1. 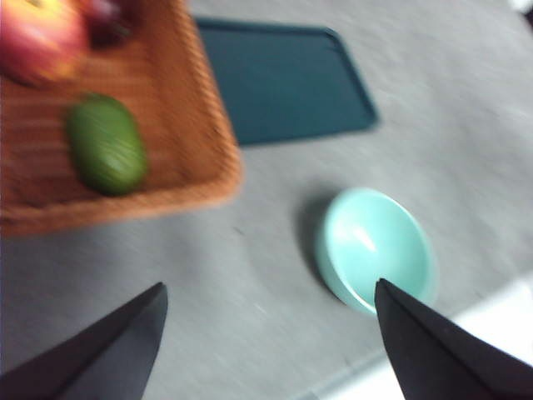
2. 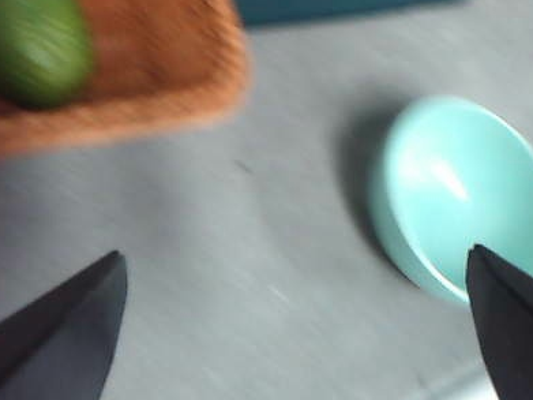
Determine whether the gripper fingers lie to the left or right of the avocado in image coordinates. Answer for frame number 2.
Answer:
right
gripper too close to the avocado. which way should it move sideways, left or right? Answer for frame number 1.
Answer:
right
